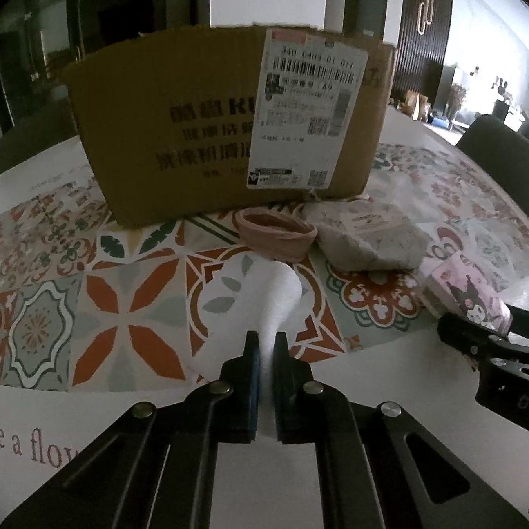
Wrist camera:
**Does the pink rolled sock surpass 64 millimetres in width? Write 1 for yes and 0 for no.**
0

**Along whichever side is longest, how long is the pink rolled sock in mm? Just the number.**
57

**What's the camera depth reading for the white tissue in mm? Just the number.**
144

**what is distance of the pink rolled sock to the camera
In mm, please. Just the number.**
168

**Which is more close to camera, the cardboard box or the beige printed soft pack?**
cardboard box

